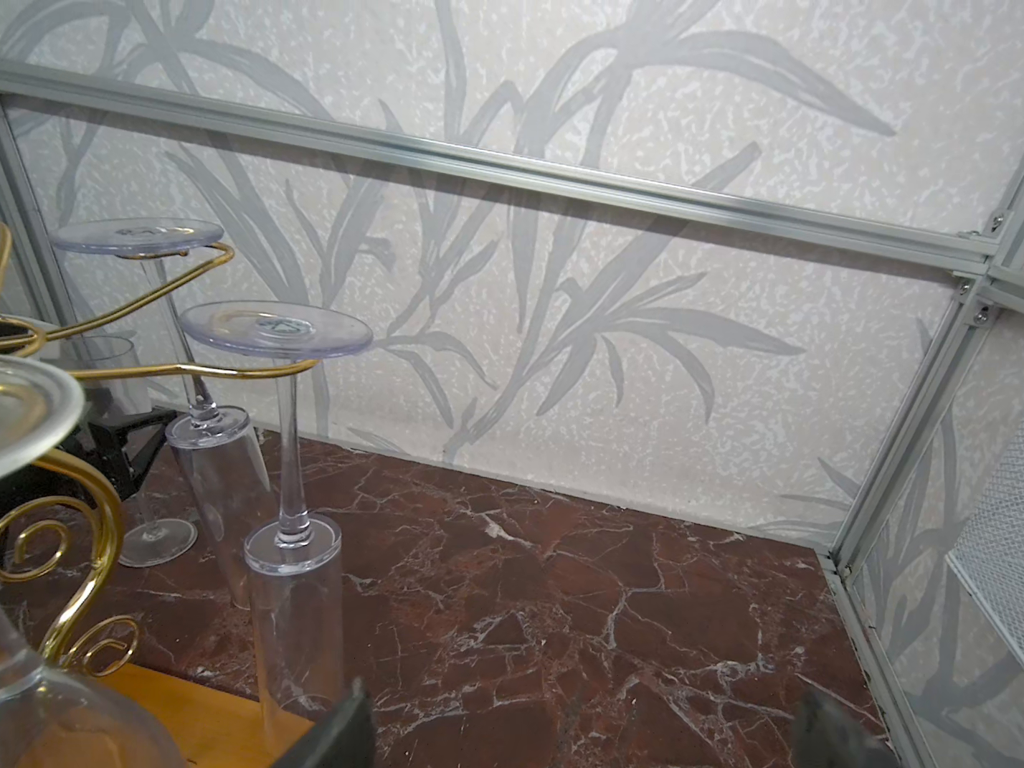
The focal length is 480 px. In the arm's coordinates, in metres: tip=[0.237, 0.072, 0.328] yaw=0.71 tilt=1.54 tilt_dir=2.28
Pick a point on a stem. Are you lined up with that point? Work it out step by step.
Stem: pixel (5, 661)
Where the gripper would land if it went straight down: below the image
Offset right in the image ~ -0.162 m
Offset up in the image ~ 0.038 m
Image right, in the arm's axes = (cos(yaw), sin(yaw)) = (cos(0.71), sin(0.71)) = (0.758, 0.652)
Image up, in the arm's axes = (-sin(yaw), cos(yaw)) = (-0.652, 0.758)
Move = offset right * image right + offset up * image up = -0.162 * (0.758, 0.652) + 0.038 * (-0.652, 0.758) = (-0.148, -0.077) m
Goal = tip + move = (0.237, 0.072) + (-0.148, -0.077) = (0.089, -0.005) m
Length of the move = sqrt((-0.148)**2 + (-0.077)**2) = 0.167 m
Lined up (within 0.02 m)? 0.167 >= 0.02, so no
